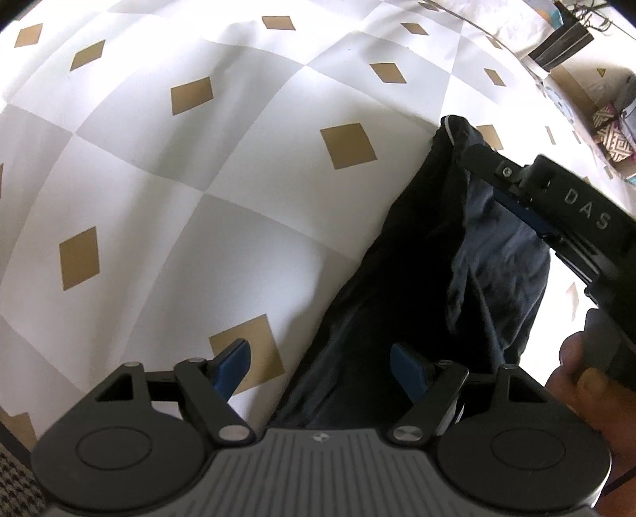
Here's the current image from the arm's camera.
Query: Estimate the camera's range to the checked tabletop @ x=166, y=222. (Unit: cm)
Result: about 20.3 cm
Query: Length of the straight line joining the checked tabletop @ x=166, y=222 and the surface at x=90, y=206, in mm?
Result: about 84 mm
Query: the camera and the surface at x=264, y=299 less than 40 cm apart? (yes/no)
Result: yes
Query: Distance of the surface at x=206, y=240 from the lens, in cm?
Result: about 20.2 cm
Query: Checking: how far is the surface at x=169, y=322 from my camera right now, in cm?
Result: about 18.5 cm
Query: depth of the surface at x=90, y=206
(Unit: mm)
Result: about 194 mm
